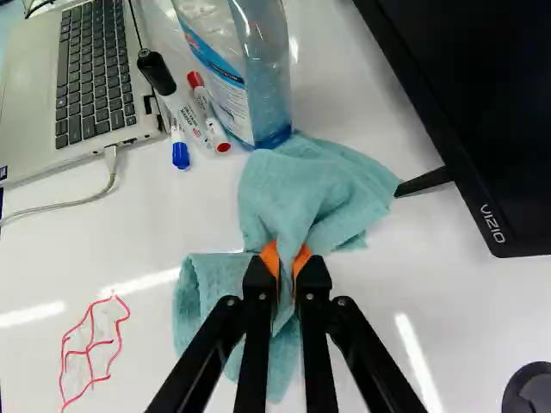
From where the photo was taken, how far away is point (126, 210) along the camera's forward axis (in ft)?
0.757

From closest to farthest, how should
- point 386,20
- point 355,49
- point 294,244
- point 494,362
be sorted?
point 294,244, point 494,362, point 386,20, point 355,49

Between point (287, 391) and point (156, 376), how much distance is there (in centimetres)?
12.2

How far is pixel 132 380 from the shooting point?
18.8cm

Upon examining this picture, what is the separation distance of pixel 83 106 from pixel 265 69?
0.264 m

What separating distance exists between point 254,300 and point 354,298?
121 mm

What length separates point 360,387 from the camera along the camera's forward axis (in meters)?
0.100

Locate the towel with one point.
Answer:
(314, 194)

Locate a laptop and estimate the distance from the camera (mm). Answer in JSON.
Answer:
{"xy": [86, 77], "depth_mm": 265}

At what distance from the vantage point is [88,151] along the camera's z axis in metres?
0.238

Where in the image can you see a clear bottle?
(249, 77)

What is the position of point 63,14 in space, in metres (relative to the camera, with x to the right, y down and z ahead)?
(-0.354, -0.323, 0.301)

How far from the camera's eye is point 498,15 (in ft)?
0.398

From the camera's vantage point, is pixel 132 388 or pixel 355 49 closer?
pixel 132 388

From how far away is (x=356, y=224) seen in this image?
20.1 cm

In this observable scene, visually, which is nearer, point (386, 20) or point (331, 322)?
point (331, 322)

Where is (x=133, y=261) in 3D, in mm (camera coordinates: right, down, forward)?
(-159, 50, 216)

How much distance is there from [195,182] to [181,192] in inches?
0.74

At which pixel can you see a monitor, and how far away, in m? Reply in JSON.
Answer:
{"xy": [483, 104], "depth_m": 0.149}

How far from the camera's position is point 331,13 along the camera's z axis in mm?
307

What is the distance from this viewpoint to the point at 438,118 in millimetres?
187
